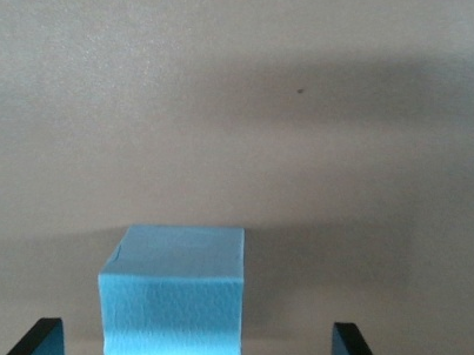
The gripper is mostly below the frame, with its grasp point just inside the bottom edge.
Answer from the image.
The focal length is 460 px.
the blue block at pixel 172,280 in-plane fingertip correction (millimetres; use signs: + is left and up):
(11, 21)
